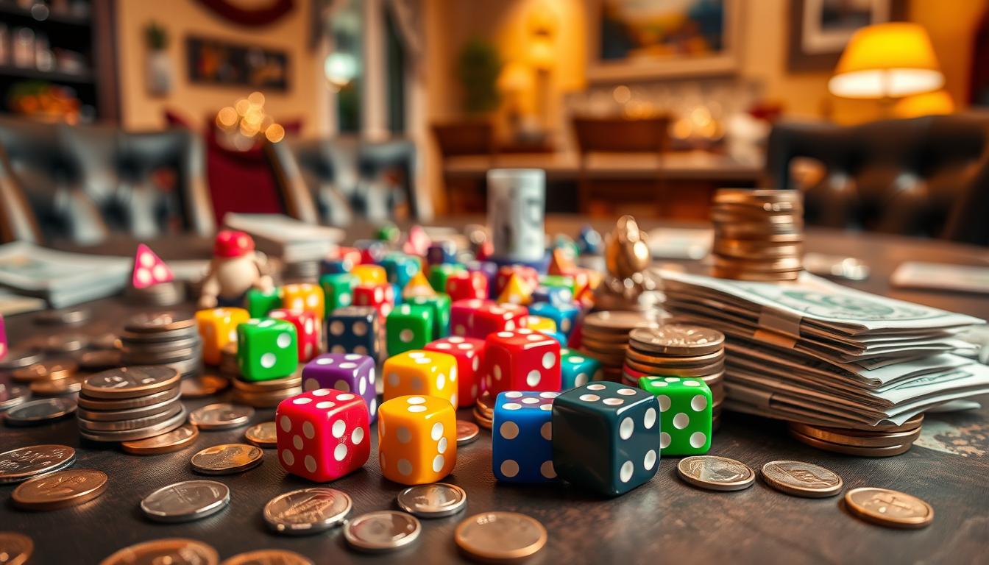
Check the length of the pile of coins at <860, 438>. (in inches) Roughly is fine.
Roughly 1in at its longest.
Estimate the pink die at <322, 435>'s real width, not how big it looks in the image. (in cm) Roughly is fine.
I'd estimate 2cm.
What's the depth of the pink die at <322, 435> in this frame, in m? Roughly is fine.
Roughly 0.17m.
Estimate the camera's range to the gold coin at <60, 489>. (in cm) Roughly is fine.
Estimated at 17cm.
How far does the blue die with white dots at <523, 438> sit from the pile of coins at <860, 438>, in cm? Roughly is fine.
It's about 7cm.
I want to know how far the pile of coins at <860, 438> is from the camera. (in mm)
Estimated at 185mm.
